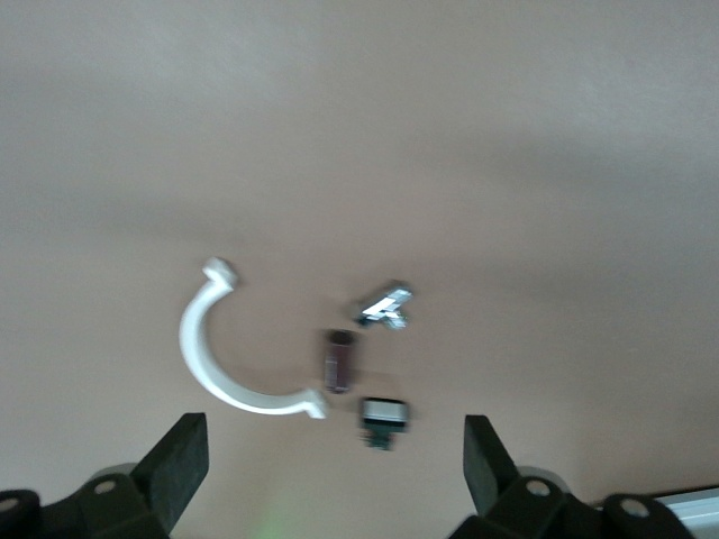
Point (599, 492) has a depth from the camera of 522 millimetres.
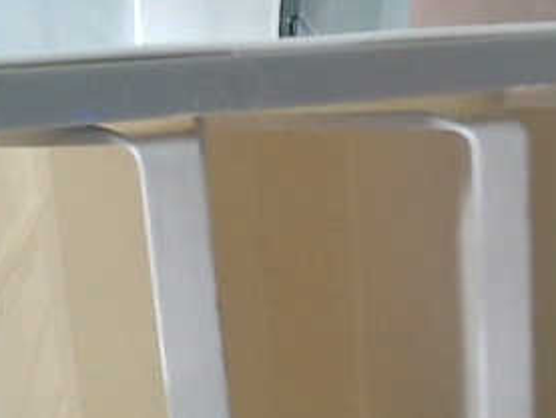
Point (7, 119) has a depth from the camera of 131 millimetres.
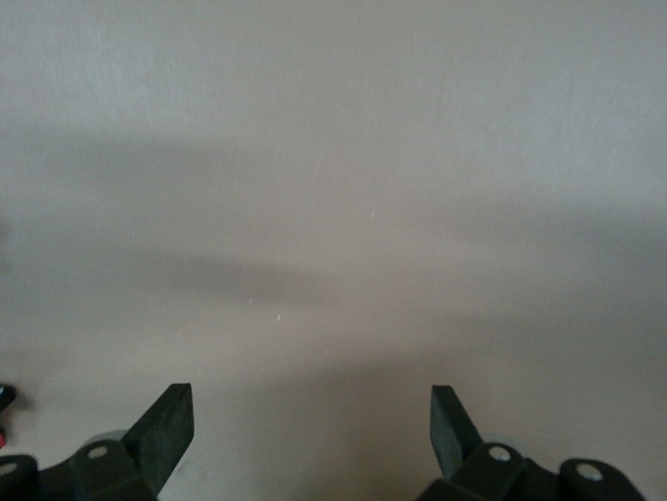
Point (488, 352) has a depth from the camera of 324 millimetres.
